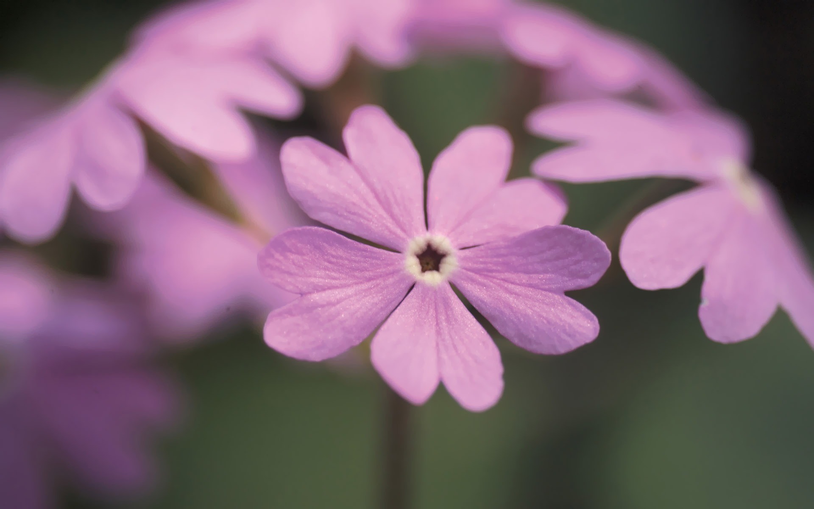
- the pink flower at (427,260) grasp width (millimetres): 13
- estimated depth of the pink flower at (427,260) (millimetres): 44
